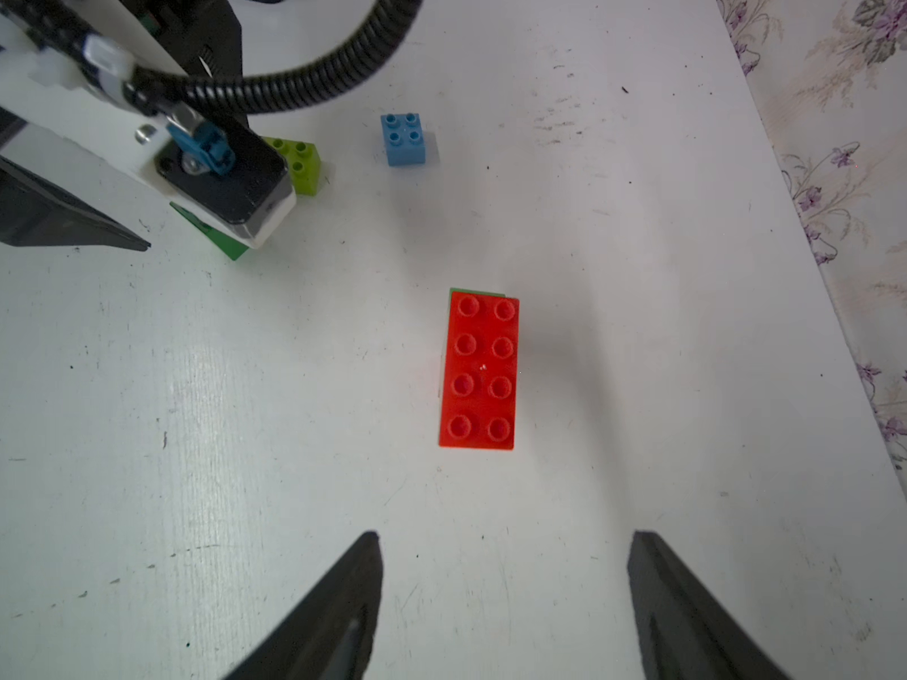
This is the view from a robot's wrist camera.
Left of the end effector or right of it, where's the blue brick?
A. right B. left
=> B
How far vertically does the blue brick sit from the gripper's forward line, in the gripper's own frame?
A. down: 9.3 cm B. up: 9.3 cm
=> B
